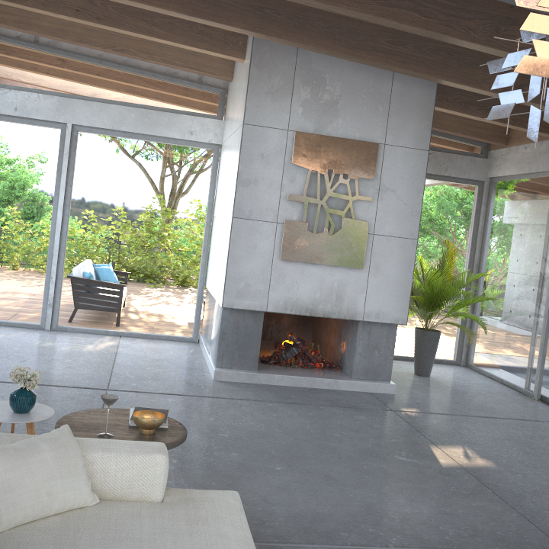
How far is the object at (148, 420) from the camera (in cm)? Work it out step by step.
Edge pixels: (132, 417), (165, 417)
Actual size ≈ 18.2 cm
Size in pixels = 165 − 132 = 33 px
Focal length ≈ 680 px
Distance = focal length × actual size ÷ size in pixels = 680 × 18.2 ÷ 33 = 375.0 cm
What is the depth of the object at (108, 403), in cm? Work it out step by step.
Edge pixels: (109, 393), (105, 438)
Actual size ≈ 23.7 cm
Size in pixels = √((109 − 105)² + (438 − 393)²) = 45 px
Distance = focal length × actual size ÷ size in pixels = 680 × 23.7 ÷ 45 = 358.1 cm
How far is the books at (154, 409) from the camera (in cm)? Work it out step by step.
Edge pixels: (129, 416), (167, 418)
Actual size ≈ 22.8 cm
Size in pixels = √((167 − 129)² + (418 − 416)²) = 38 px
Distance = focal length × actual size ÷ size in pixels = 680 × 22.8 ÷ 38 = 408.0 cm
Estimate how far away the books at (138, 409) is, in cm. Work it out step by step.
Edge pixels: (129, 416), (168, 418)
Actual size ≈ 22.9 cm
Size in pixels = √((168 − 129)² + (418 − 416)²) = 39 px
Distance = focal length × actual size ÷ size in pixels = 680 × 22.9 ÷ 39 = 399.3 cm
